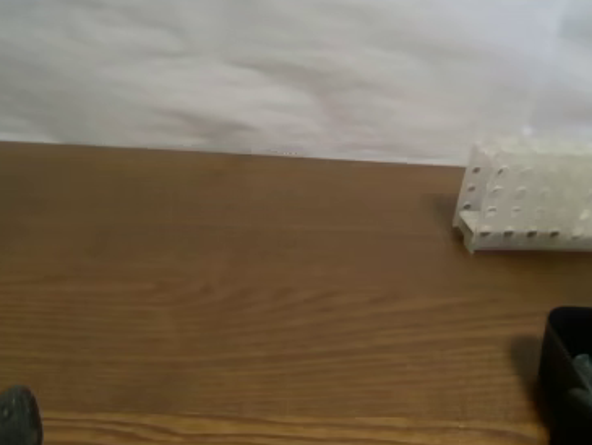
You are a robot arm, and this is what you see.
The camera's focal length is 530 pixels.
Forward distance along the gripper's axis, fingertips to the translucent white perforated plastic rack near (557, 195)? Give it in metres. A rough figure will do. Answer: Roughly 0.35 metres.
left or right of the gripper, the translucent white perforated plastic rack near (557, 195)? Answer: Right.
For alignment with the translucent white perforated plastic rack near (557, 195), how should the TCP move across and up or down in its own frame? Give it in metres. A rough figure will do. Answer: 0.22 metres to the right; 0.10 metres down.
